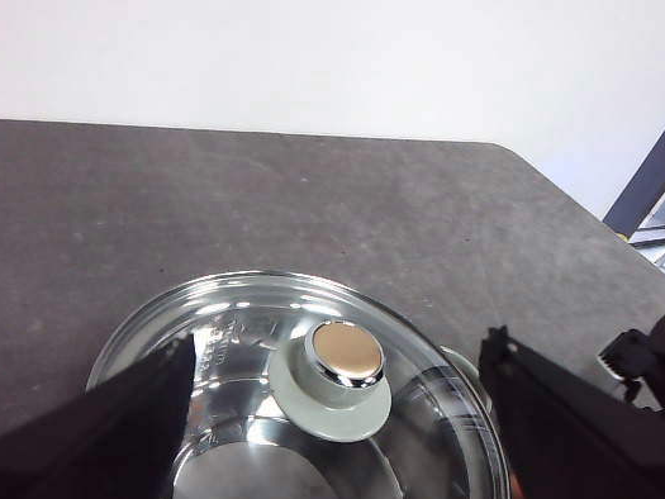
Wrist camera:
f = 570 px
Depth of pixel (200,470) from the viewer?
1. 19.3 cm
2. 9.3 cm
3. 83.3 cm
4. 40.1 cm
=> 4. 40.1 cm
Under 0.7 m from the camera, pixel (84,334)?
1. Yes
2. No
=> 1. Yes
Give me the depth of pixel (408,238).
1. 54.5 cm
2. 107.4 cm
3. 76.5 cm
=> 3. 76.5 cm
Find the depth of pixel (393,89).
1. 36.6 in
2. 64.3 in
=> 1. 36.6 in
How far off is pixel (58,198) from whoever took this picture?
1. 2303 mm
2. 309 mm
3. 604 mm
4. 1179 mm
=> 3. 604 mm
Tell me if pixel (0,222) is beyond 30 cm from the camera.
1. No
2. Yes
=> 2. Yes
